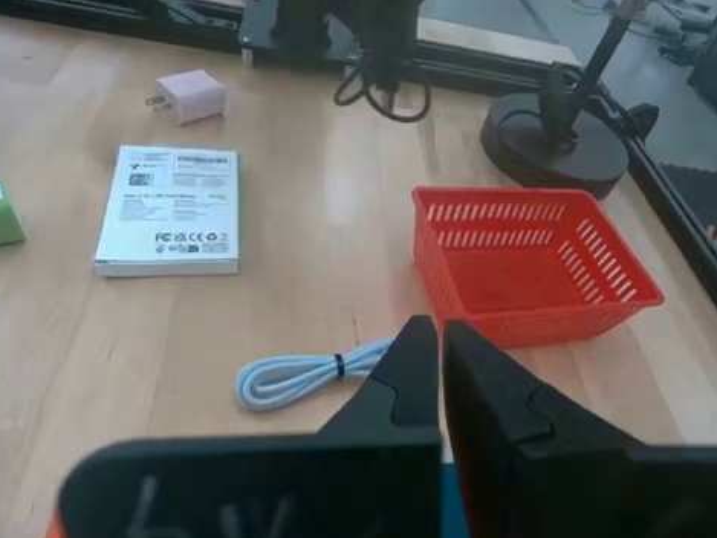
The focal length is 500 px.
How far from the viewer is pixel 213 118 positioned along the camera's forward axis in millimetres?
453

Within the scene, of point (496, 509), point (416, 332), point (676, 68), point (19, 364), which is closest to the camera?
point (496, 509)

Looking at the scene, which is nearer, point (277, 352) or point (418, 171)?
point (277, 352)

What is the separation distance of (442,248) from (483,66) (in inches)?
12.55

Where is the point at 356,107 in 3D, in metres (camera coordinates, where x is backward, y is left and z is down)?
(-0.505, 0.001, -0.164)

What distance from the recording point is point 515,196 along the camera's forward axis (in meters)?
0.36

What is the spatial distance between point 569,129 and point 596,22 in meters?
3.76

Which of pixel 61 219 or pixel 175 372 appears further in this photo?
pixel 61 219

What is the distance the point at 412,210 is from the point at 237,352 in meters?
0.19

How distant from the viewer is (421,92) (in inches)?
21.69

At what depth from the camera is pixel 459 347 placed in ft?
0.28

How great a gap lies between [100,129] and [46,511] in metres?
0.44

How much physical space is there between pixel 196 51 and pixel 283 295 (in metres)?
0.33

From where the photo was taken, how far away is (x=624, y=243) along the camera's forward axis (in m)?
0.34

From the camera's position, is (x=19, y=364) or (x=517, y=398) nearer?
(x=517, y=398)

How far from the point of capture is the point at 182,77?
1.440 feet

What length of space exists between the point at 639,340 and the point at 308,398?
254 millimetres

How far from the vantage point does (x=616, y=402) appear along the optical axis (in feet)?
1.05

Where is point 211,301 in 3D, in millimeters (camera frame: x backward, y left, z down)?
(-322, 92, 21)

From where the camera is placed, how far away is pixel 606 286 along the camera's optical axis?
35.4cm

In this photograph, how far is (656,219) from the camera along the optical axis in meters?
0.47

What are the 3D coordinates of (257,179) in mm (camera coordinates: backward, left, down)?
(-408, 80, -72)

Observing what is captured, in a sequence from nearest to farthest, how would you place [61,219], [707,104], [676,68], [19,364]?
[19,364] < [61,219] < [707,104] < [676,68]
